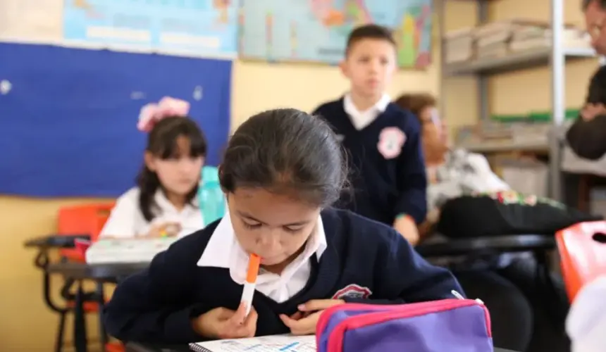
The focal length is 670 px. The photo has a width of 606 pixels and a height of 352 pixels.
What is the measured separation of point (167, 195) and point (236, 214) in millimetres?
1364

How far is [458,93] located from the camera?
3.71 m

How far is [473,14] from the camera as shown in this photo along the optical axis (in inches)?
148

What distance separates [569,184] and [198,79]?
1.71m

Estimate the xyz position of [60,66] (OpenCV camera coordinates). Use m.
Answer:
(-1.01, -0.46, 2.81)

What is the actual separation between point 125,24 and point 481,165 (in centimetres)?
163

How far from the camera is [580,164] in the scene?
2.77m

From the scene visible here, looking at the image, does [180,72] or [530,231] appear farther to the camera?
[180,72]

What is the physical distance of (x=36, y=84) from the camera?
9.07ft

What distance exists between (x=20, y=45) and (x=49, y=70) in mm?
146

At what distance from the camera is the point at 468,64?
3.47 meters

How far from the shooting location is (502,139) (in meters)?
3.29

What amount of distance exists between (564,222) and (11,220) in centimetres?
215

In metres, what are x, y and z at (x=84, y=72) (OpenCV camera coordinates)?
(-0.92, -0.44, 2.85)

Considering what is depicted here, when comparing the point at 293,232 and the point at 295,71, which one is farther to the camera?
the point at 295,71

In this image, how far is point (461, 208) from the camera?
206 centimetres

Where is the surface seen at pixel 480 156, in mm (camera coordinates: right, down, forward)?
(739, -81, 2809)

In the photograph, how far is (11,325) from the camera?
2816 mm

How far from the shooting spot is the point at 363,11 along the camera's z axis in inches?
134

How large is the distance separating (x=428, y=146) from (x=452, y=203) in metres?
0.60

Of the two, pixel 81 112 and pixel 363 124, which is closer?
pixel 363 124

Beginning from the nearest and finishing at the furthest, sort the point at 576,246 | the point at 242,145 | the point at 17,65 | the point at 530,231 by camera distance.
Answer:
the point at 242,145 → the point at 576,246 → the point at 530,231 → the point at 17,65

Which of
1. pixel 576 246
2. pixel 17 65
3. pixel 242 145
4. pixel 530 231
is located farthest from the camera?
pixel 17 65
